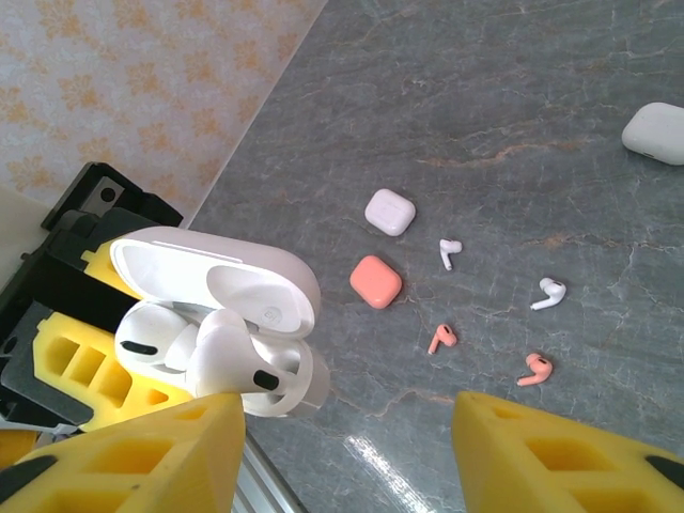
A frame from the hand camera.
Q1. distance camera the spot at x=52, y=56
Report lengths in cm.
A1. roughly 58.3 cm

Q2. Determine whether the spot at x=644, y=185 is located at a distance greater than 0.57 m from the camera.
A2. no

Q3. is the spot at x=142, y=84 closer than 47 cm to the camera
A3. no

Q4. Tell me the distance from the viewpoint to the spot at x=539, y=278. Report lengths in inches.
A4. roughly 14.9 in

